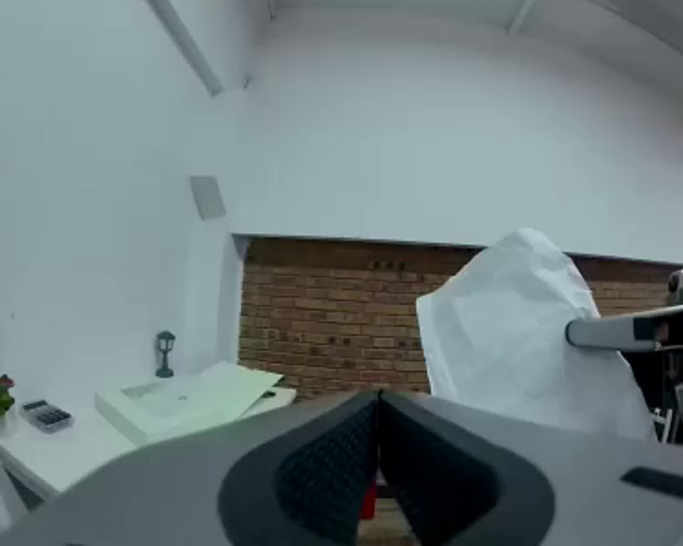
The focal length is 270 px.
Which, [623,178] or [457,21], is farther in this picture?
[457,21]

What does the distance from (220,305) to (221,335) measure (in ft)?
0.498

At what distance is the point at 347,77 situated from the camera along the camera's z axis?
1.398m

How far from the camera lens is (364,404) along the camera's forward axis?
0.099 m

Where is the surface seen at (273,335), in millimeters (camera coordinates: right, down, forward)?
(-370, 335, 1466)

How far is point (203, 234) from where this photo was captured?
1337 millimetres

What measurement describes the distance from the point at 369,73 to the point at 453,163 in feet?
2.446

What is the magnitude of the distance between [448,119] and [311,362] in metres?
1.527

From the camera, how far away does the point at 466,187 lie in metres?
1.286

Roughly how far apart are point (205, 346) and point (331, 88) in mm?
1540

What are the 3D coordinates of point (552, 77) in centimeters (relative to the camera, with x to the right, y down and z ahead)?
(141.4, -133.8, 129.8)

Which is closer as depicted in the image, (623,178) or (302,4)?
(623,178)

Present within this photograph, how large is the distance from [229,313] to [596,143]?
8.088ft

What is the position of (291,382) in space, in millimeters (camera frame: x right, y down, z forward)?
(-274, 588, 1433)

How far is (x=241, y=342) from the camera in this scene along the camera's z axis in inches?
58.08

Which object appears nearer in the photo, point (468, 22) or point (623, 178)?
point (623, 178)

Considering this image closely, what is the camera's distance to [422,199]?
4.268 feet

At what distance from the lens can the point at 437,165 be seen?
1309mm

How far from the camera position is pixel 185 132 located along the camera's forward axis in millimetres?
1120

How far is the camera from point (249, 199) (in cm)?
137.3

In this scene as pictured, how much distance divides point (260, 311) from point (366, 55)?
5.405ft
